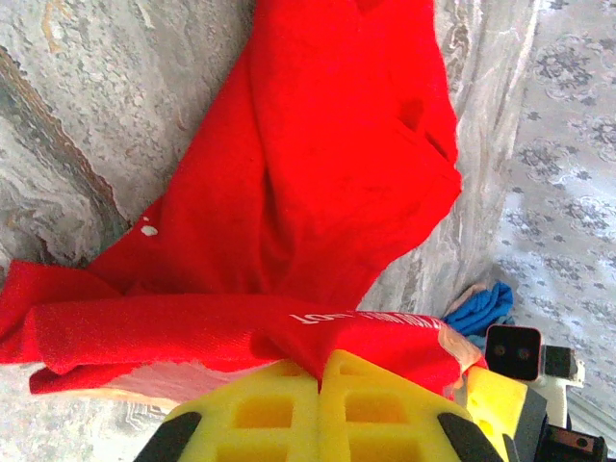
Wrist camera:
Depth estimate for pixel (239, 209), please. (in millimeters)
184 millimeters

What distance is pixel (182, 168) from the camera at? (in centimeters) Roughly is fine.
16 centimeters

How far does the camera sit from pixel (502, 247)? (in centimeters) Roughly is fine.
60 centimeters

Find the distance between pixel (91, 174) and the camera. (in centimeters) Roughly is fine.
14 centimeters

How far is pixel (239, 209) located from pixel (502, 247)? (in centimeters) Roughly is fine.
53 centimeters

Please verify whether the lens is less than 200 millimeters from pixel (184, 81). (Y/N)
Y

